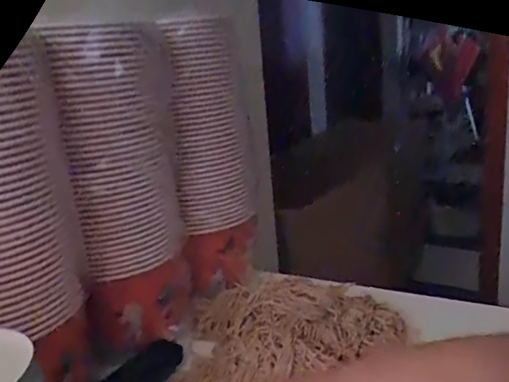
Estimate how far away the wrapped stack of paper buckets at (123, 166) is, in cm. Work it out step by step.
Edges: (94, 24), (156, 340)
True span ≈ 39.0 cm
Span in the image = √((156 − 94)² + (340 − 24)²) = 322 px
Focal length ≈ 500 px
Depth = focal length × true span / span in the image = 500 × 39.0 / 322 = 60.6 cm
